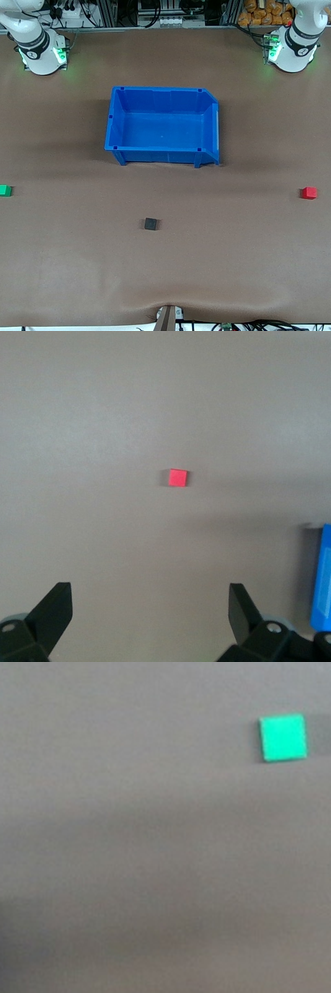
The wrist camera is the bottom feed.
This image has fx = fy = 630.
Of the green cube seen at (284, 736) and the surface at (62, 979), the one with the larger depth is the surface at (62, 979).
The camera is separated from the surface at (121, 716) by 0.586 m.
Seen from the camera, the surface at (28, 881) lies at a depth of 0.635 m.
